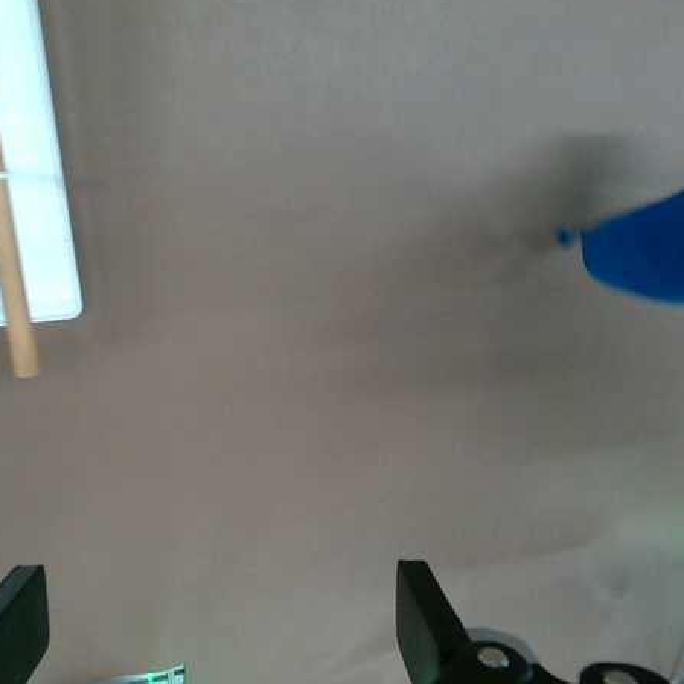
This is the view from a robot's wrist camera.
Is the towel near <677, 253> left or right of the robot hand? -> Right.
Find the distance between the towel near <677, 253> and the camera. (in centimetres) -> 40.3 cm.
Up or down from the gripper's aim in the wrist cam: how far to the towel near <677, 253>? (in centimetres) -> 10.8 cm up.
